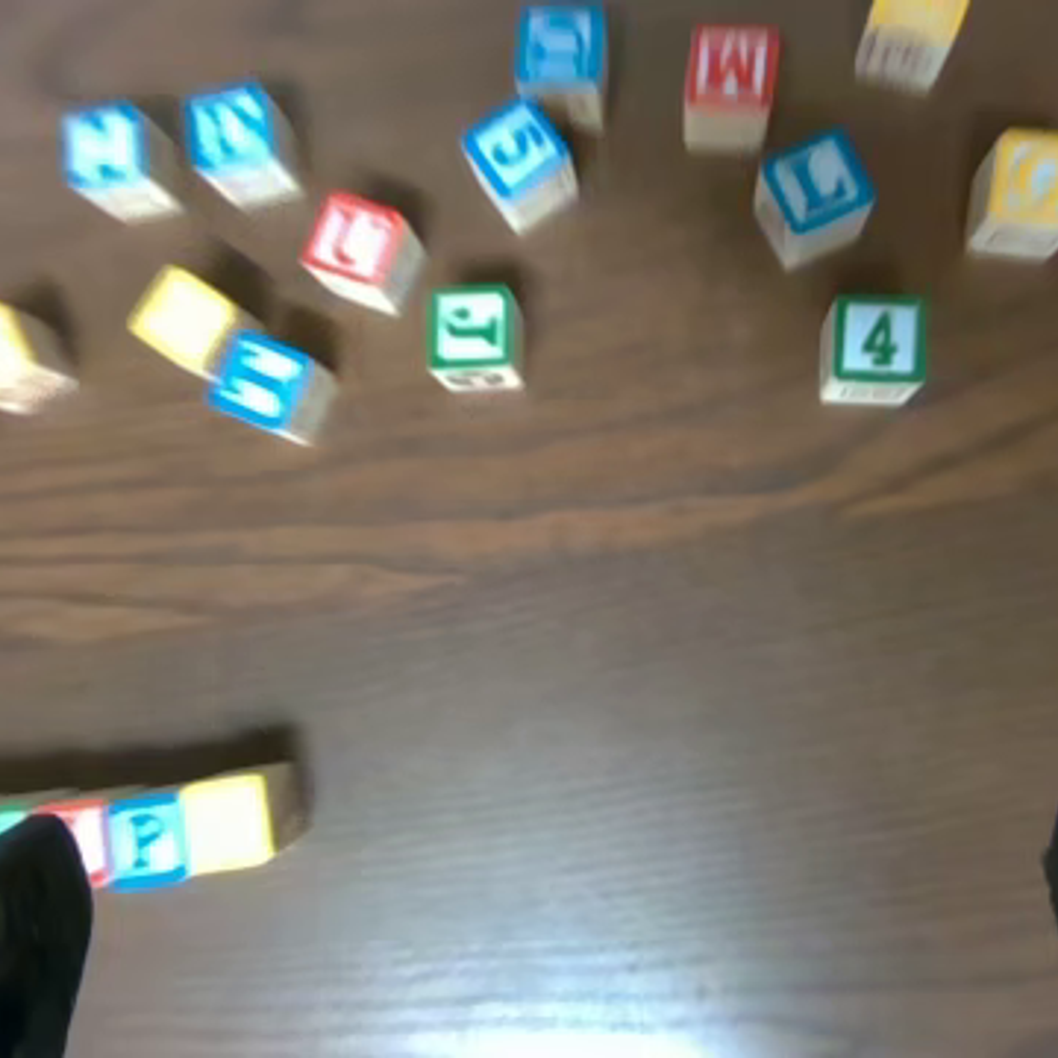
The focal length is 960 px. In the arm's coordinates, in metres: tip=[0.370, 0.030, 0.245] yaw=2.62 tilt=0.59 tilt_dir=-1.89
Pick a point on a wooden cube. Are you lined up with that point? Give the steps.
Wooden cube: at (736, 48)
Spot straight below the gripper: (638, 724)
Error right in the image ≈ 0.037 m
Error up in the image ≈ 0.236 m
Image right, in the arm's axes = (cos(yaw), sin(yaw)) = (cos(2.62), sin(2.62)) = (-0.867, 0.498)
Image up, in the arm's axes = (-sin(yaw), cos(yaw)) = (-0.498, -0.867)
Move = error right · image right + error up · image up = 0.037 · (-0.867, 0.498) + 0.236 · (-0.498, -0.867) = (-0.150, -0.186) m
New position = tip + move = (0.370, 0.030) + (-0.150, -0.186) = (0.220, -0.156) m
Distance to move = √((-0.150)² + (-0.186)²) = 0.239 m
Lined up (within 0.02 m)? 0.239 ≥ 0.02, so no
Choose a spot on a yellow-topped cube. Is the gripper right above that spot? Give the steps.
Yellow-topped cube: at (186, 318)
Spot straight below the gripper: (638, 724)
Error right in the image ≈ -0.165 m
Error up in the image ≈ 0.147 m
Image right, in the arm's axes = (cos(yaw), sin(yaw)) = (cos(2.62), sin(2.62)) = (-0.867, 0.498)
Image up, in the arm's axes = (-sin(yaw), cos(yaw)) = (-0.498, -0.867)
Move = error right · image right + error up · image up = -0.165 · (-0.867, 0.498) + 0.147 · (-0.498, -0.867) = (0.070, -0.210) m
New position = tip + move = (0.370, 0.030) + (0.070, -0.210) = (0.440, -0.180) m
Distance to move = √(0.070² + (-0.210)²) = 0.221 m
Lined up (within 0.02 m)? 0.221 ≥ 0.02, so no
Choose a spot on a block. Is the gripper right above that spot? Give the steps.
Block: at (815, 204)
Spot straight below the gripper: (638, 724)
Error right in the image ≈ 0.063 m
Error up in the image ≈ 0.177 m
Image right, in the arm's axes = (cos(yaw), sin(yaw)) = (cos(2.62), sin(2.62)) = (-0.867, 0.498)
Image up, in the arm's axes = (-sin(yaw), cos(yaw)) = (-0.498, -0.867)
Move = error right · image right + error up · image up = 0.063 · (-0.867, 0.498) + 0.177 · (-0.498, -0.867) = (-0.143, -0.122) m
New position = tip + move = (0.370, 0.030) + (-0.143, -0.122) = (0.227, -0.092) m
Distance to move = √((-0.143)² + (-0.122)²) = 0.188 m
Lined up (within 0.02 m)? 0.188 ≥ 0.02, so no
